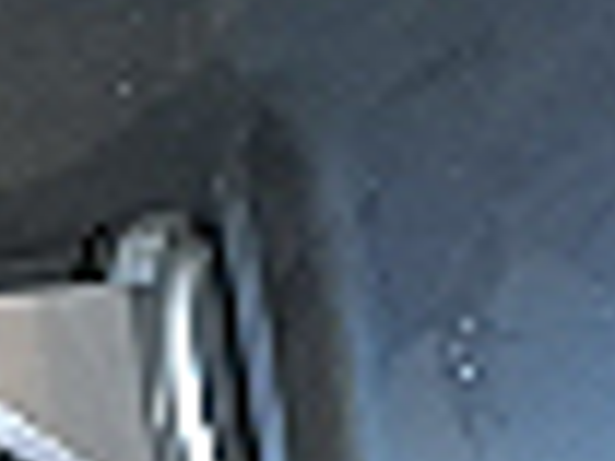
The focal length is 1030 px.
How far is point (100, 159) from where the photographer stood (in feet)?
1.498

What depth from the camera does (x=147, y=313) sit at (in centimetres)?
33.1

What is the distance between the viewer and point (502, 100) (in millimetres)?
401

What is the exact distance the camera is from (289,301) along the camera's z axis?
1.317ft

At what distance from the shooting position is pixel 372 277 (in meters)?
0.397

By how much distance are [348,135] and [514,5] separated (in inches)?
3.00

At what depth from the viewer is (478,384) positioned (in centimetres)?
38.2

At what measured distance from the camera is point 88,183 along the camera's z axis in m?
0.455

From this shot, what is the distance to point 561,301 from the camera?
38.3cm

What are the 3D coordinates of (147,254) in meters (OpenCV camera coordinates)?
(-0.054, 0.008, 0.343)

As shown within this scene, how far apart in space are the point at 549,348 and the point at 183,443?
138 mm

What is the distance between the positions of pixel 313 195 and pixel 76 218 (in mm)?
113

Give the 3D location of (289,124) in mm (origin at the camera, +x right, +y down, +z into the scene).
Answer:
(-8, -41, 416)

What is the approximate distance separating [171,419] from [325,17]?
0.179 m

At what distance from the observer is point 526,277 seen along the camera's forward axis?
1.268 ft

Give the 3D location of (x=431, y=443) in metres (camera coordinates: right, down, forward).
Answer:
(0.045, 0.078, 0.381)

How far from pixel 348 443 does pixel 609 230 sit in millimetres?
120
